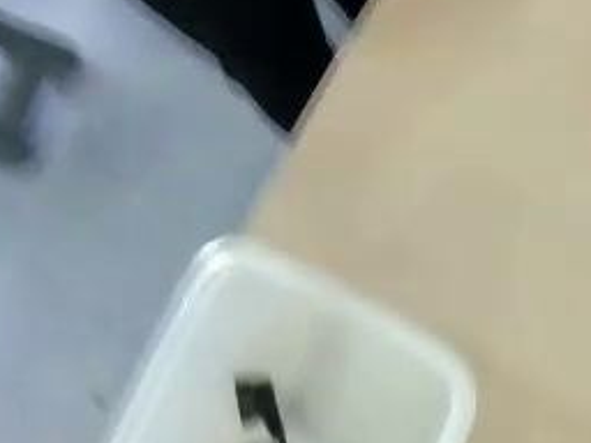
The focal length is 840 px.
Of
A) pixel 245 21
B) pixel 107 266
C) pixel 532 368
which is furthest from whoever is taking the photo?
pixel 107 266

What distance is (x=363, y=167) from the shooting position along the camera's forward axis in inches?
26.02

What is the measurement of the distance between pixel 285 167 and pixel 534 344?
25.1 centimetres

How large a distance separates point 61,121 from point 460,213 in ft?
5.221

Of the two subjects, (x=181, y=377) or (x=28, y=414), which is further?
(x=28, y=414)

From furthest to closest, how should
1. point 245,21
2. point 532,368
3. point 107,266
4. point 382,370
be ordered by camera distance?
point 107,266
point 245,21
point 382,370
point 532,368

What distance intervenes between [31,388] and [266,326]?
4.675 feet

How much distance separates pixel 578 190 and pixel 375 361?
196mm

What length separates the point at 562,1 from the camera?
2.041 ft

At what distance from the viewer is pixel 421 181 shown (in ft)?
2.090

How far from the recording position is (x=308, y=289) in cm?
53.9

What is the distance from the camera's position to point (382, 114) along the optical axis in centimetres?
66.4

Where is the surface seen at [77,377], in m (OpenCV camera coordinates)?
(-0.499, 0.345, 1.836)

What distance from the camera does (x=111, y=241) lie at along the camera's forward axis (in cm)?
187.9

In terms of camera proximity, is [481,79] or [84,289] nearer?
[481,79]

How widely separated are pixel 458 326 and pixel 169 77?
1443mm

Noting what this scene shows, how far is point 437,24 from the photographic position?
26.05 inches

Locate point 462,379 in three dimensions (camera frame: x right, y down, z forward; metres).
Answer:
(0.098, 0.093, 0.481)

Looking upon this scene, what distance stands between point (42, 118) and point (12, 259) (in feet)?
1.178

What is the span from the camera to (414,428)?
59.0 centimetres

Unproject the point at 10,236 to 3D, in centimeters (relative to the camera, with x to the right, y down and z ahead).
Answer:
(-71.2, 2.8, 201.1)

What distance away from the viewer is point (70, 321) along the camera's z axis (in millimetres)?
1877

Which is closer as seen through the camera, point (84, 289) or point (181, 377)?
point (181, 377)
